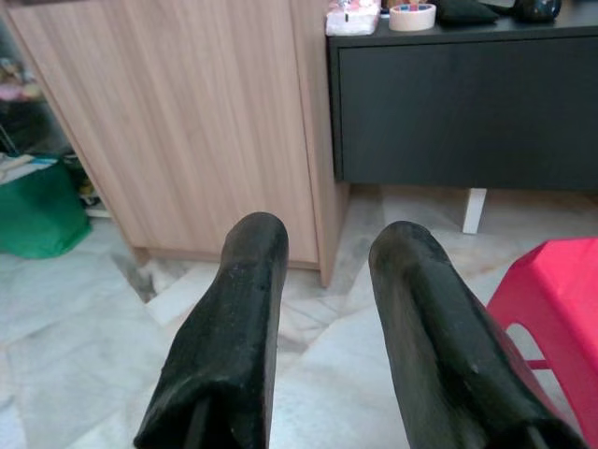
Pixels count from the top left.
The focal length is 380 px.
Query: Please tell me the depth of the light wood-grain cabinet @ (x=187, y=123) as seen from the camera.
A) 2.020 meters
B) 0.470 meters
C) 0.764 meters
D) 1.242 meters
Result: C)
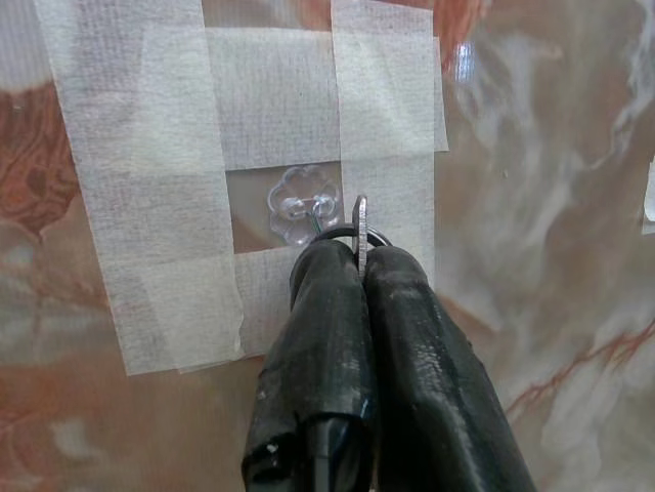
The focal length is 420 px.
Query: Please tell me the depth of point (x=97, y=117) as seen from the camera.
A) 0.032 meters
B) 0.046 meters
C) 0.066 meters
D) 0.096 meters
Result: D)
